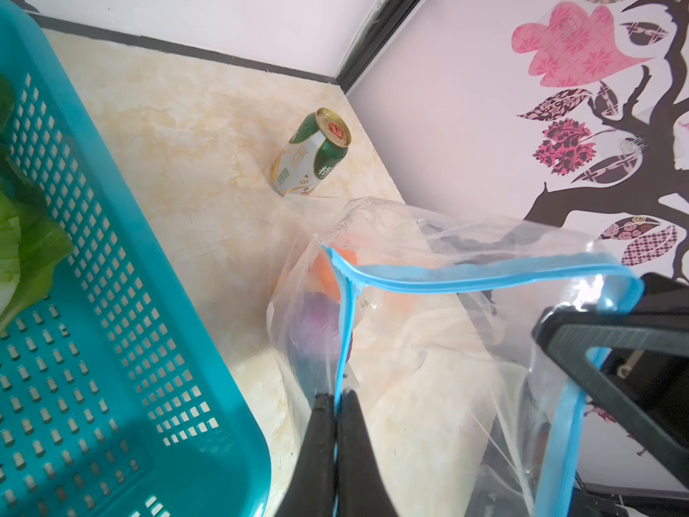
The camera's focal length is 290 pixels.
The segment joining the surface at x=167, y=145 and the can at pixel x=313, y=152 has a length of 0.169 metres.
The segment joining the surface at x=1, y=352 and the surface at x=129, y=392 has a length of 0.081 metres.
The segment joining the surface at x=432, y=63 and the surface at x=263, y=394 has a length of 0.639 metres.
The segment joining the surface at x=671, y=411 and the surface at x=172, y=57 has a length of 0.540 metres.
